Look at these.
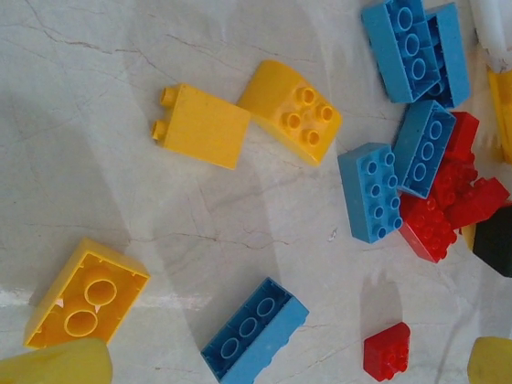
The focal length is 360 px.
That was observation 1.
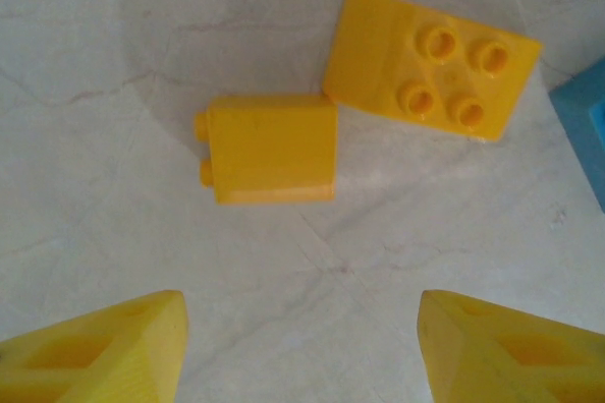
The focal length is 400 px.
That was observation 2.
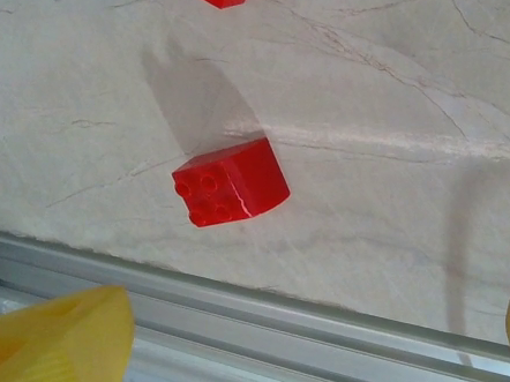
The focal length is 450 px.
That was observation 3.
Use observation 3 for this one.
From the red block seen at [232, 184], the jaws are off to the right as seen in the photo.
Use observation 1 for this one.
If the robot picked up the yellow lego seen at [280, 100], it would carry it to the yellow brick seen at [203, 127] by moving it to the left in the frame.
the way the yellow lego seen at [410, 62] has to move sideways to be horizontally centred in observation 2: left.
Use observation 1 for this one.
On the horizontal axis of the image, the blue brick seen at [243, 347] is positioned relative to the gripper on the left.
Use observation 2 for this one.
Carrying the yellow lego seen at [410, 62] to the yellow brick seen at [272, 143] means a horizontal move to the left in the frame.
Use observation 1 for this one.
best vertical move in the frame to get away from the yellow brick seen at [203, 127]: down
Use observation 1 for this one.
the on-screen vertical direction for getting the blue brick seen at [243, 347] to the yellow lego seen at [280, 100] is up
